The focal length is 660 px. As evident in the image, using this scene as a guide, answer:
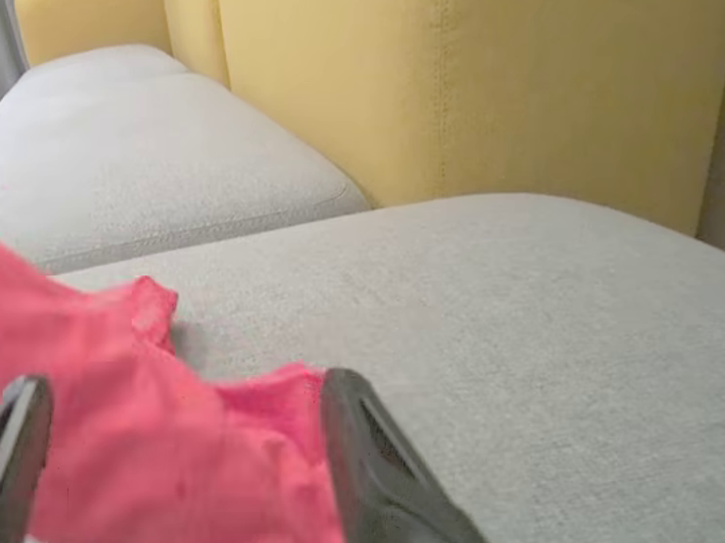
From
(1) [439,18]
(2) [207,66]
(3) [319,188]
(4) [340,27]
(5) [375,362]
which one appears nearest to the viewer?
(5) [375,362]

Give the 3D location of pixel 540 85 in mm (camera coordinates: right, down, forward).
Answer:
(149, -162, 662)

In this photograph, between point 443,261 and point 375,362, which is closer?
point 375,362

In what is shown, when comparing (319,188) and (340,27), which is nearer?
(319,188)

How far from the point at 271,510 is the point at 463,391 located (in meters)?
0.123

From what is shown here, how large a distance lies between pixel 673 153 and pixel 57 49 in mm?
2513

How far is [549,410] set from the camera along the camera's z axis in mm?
290

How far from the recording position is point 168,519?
0.609 feet

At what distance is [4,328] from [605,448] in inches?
8.63

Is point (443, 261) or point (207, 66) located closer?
point (443, 261)

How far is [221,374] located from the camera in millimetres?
306

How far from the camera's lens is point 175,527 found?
0.609 ft

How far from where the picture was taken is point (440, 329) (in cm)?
34.7

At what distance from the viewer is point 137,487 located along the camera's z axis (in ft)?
0.606

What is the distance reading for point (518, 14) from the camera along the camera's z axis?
632 millimetres

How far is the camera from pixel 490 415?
285 millimetres

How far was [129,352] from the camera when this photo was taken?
20.0 cm

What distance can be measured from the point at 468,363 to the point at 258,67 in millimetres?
1063

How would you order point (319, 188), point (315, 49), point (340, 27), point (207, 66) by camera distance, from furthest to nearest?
point (207, 66)
point (315, 49)
point (340, 27)
point (319, 188)

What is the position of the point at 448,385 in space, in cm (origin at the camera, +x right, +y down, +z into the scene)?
(3.6, 5.0, 30.3)

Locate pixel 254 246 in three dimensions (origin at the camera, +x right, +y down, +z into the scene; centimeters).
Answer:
(-7.6, -1.9, 47.8)

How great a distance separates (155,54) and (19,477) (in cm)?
224.7

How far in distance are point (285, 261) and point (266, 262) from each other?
1.3 cm
